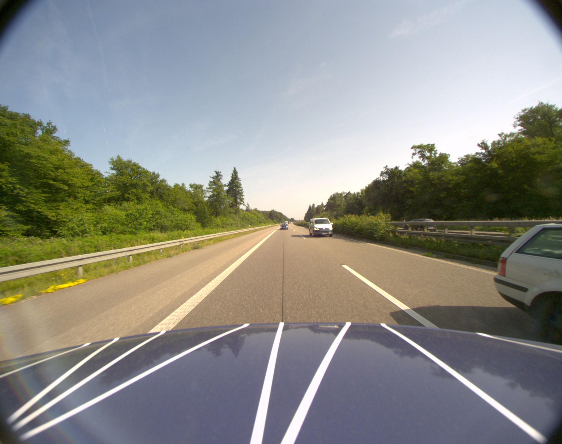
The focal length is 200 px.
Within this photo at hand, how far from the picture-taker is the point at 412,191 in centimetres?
5443

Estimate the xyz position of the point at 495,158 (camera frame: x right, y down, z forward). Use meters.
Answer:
(32.91, -10.18, 30.47)

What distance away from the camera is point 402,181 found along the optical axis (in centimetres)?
5296

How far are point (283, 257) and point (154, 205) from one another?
32.8 metres

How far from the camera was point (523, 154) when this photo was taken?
29220mm

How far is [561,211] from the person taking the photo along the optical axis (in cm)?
2360

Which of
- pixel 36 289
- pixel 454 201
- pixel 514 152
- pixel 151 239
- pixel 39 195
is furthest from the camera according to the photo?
pixel 454 201

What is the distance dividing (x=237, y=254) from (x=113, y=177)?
69876mm

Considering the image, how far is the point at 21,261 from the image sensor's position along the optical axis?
587cm

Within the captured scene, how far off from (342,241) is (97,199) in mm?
35682

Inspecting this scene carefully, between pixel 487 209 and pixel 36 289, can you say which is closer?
pixel 36 289

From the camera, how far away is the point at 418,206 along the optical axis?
161 ft

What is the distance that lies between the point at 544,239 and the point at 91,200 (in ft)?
143

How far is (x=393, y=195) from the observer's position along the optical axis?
58.7m

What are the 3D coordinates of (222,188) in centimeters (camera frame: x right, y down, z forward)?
(-1658, -989, 5513)

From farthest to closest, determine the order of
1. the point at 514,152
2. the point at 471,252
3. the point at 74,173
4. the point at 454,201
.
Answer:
the point at 454,201 > the point at 514,152 > the point at 74,173 > the point at 471,252

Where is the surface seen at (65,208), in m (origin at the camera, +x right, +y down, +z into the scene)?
(-26.54, -1.99, 24.17)

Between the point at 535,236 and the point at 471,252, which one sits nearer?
the point at 535,236

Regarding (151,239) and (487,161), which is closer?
(151,239)

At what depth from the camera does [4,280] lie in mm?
4406

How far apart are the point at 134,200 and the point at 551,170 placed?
74294 millimetres

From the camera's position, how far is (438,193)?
42.0 meters

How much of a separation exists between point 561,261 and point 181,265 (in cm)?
999
